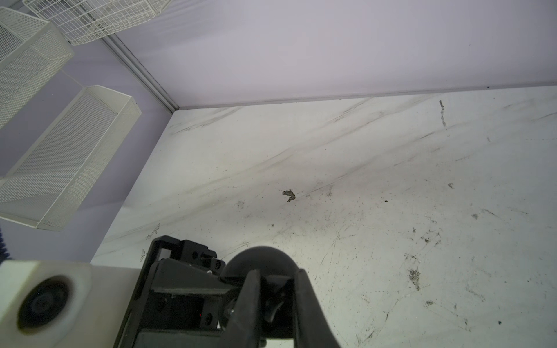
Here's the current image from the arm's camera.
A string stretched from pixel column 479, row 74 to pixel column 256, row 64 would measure 517 millimeters.
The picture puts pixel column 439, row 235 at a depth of 327 millimeters.
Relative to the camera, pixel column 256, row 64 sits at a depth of 544 millimeters.
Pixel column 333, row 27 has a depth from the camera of 419 millimeters.
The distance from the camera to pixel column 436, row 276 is 303 millimeters.
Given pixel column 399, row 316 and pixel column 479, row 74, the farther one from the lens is pixel column 479, row 74.
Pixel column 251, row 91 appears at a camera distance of 630 millimeters.
